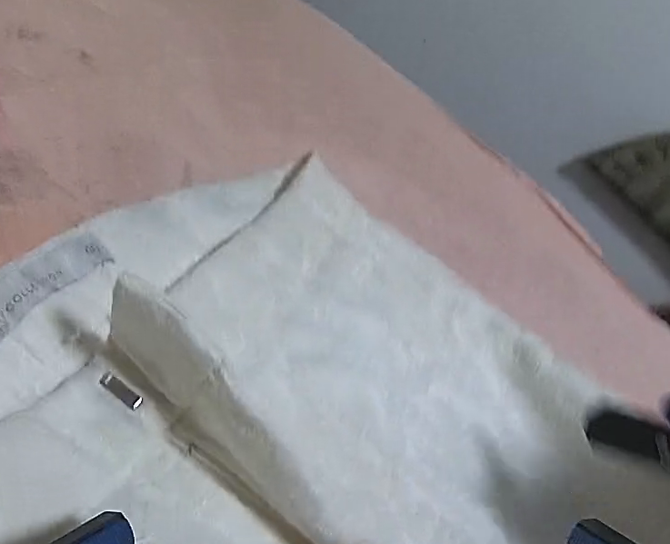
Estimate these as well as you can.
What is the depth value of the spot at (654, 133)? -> It's 134.4 centimeters away.
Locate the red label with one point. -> I can't tell, because I don't see any red label.
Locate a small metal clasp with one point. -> (121, 390)
